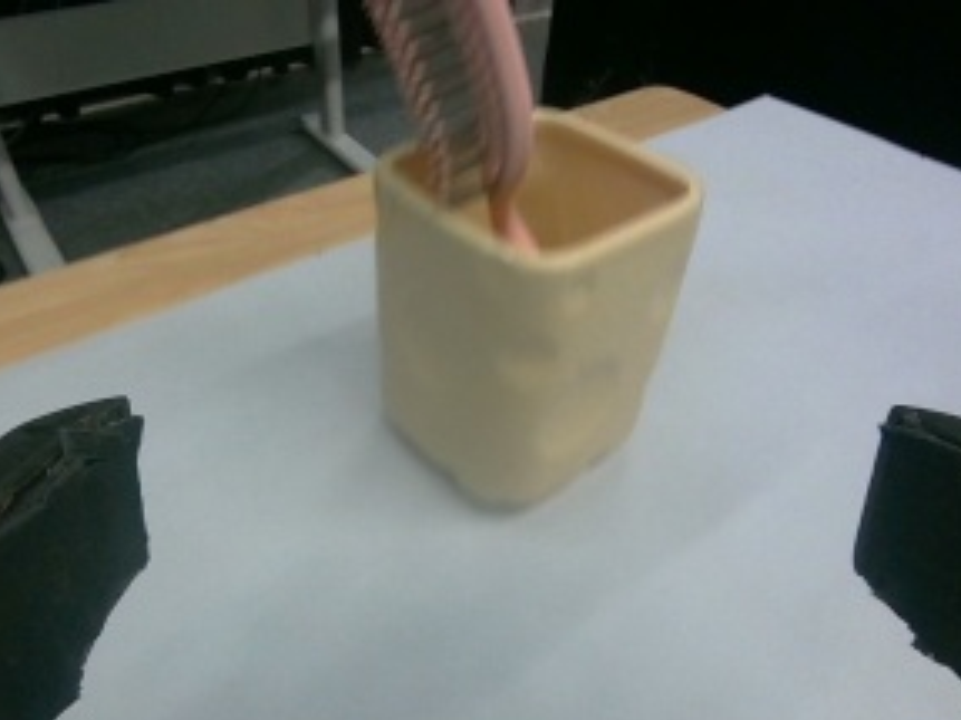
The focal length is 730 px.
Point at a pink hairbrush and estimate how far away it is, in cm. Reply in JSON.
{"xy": [450, 38], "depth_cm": 17.8}
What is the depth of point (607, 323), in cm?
21.6
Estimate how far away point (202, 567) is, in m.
0.249
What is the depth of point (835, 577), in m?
0.253
